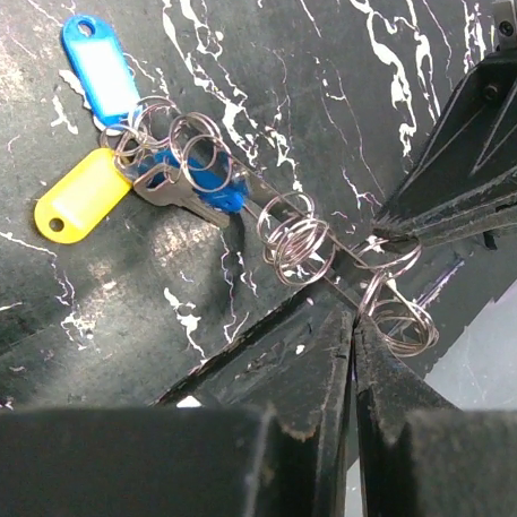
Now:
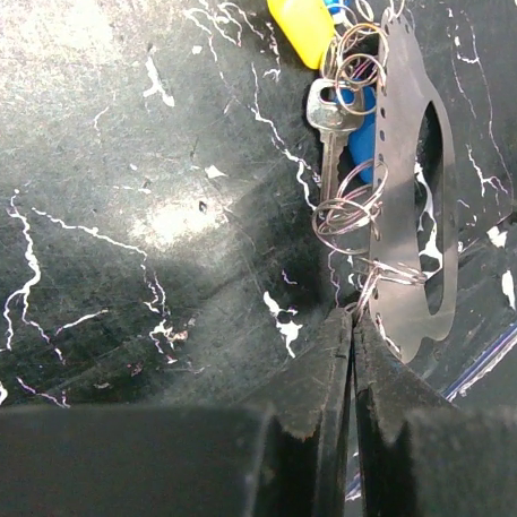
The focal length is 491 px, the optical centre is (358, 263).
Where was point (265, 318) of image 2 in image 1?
[166, 311]
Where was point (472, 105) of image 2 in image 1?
[343, 134]
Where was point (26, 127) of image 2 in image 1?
out of view
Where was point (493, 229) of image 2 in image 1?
[372, 237]
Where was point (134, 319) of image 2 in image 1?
[46, 311]
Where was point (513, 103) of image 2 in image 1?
[379, 132]
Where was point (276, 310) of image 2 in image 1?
[176, 304]
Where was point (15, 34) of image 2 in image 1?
out of view
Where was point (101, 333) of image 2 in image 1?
[16, 322]
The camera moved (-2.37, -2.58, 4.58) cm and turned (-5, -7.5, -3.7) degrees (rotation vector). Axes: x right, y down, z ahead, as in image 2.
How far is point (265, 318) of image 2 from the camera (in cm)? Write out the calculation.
Same point in image 1: (166, 311)
Lens distortion: small
With the camera's turn undone = (166, 311) rotated by (5, 7.5, 3.7) degrees = (236, 257)
Shift in y = 257 − 318 = -61 px
Pixels from centre = 257 − 263 = -6 px
Depth = (focal length × move down − pixels from centre × move ahead) / shift = (491 × (-2.58) − (-6) × 4.58) / (-61) = (-1266.78 − (-27.48)) / (-61) = -1239.3 / (-61) = 20.3 cm
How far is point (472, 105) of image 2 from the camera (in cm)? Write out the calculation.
Same point in image 1: (343, 134)
Lens distortion: small
With the camera's turn undone = (343, 134) rotated by (5, 7.5, 3.7) degrees = (418, 87)
Shift in x = 418 − 472 = -54 px
Pixels from centre = 418 − 358 = 60 px
Depth = (focal length × move right − pixels from centre × move ahead) / shift = (491 × (-2.37) − 60 × 4.58) / (-54) = (-1163.67 − 274.8) / (-54) = -1438.47 / (-54) = 26.6 cm
